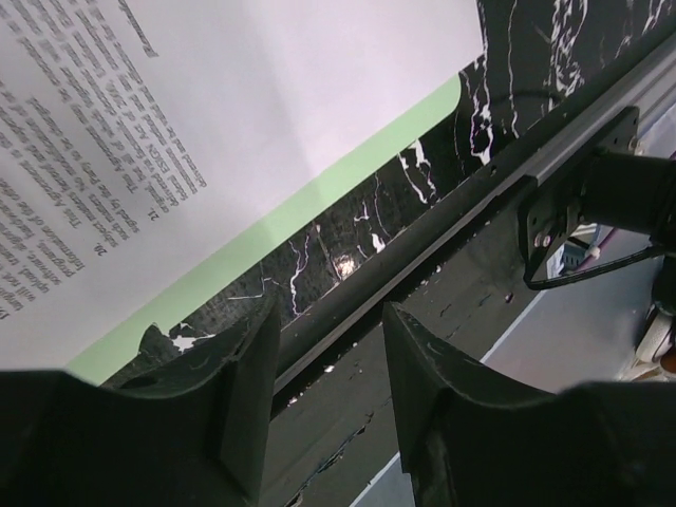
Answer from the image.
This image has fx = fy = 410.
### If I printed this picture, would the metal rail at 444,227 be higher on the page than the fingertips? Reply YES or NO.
YES.

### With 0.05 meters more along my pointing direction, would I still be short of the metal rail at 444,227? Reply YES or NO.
YES.

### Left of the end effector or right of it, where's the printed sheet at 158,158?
left

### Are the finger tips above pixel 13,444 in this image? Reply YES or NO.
YES.

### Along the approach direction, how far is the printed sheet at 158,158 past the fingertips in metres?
0.040

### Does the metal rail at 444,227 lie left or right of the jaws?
right

